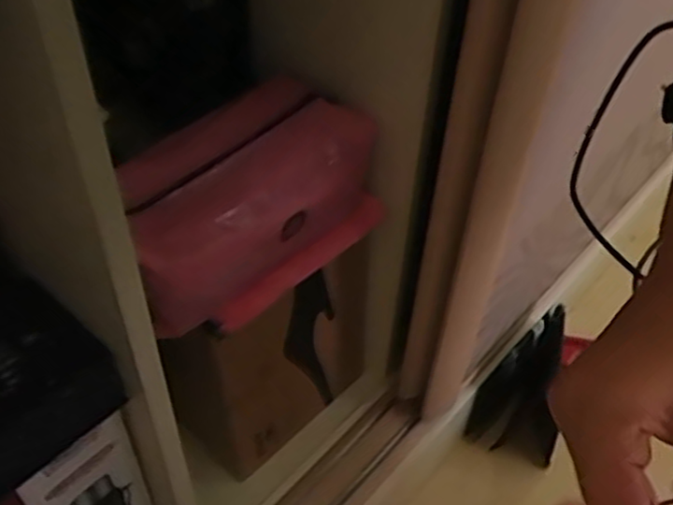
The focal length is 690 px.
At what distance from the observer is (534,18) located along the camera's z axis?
1.634 ft

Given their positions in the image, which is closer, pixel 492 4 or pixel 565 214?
pixel 492 4

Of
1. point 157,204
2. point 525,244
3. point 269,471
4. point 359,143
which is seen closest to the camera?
point 157,204

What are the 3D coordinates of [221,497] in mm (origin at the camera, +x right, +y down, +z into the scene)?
(-141, 299, 850)

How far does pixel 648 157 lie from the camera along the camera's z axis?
1.09 meters

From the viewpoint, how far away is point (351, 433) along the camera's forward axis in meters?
0.88

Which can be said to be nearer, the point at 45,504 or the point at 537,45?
the point at 537,45

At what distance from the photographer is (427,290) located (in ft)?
2.37

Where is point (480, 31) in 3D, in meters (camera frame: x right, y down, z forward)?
(0.109, -0.166, 0.523)

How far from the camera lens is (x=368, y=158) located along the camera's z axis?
688mm

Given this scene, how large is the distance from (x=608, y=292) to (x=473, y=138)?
769 mm

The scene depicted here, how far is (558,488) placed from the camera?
1041 millimetres

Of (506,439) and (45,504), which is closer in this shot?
(45,504)

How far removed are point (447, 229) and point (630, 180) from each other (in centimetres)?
56.8

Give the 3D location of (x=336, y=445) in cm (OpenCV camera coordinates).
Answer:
(0.1, 24.3, 87.4)

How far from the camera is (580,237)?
1.01m

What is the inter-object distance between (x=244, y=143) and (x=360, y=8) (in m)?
0.19

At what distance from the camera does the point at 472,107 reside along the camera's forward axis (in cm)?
56.9

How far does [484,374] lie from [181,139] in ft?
1.76

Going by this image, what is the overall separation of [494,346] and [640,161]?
397 mm

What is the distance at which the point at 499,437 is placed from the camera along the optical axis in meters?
1.01

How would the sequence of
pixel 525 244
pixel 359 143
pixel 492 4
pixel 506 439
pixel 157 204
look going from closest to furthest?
1. pixel 492 4
2. pixel 157 204
3. pixel 359 143
4. pixel 525 244
5. pixel 506 439

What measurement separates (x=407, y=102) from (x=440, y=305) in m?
0.21
